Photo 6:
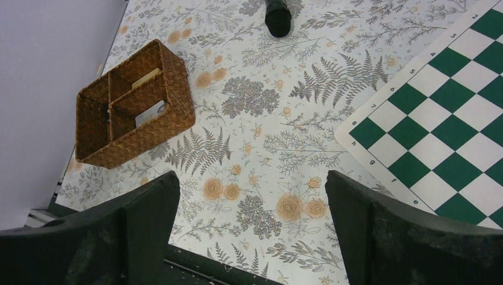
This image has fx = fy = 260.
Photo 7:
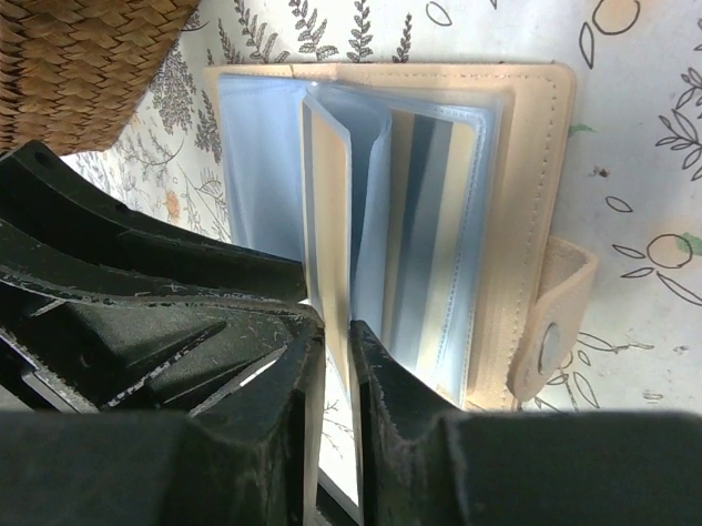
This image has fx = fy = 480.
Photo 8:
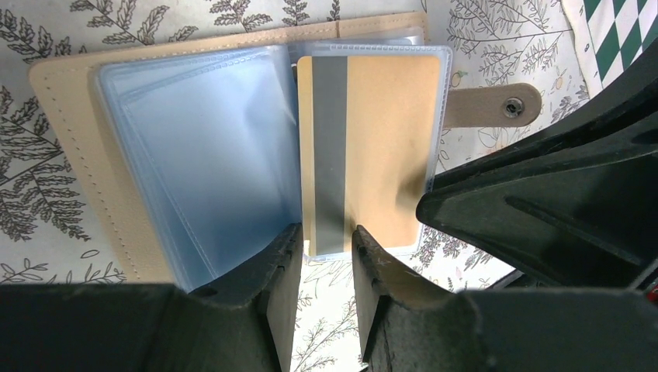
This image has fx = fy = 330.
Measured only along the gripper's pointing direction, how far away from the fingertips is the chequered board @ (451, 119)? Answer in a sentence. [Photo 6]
For the fingertips to be even with the chequered board @ (451, 119), the arm must advance 0.163 m.
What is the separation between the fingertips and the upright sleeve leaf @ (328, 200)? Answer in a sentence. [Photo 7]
From the end effector fingertips to the upright sleeve leaf @ (328, 200) it is 0.040 m.
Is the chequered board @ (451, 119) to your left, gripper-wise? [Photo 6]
no
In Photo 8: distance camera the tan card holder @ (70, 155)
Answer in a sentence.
The distance between the lens and the tan card holder @ (70, 155) is 0.101 m.
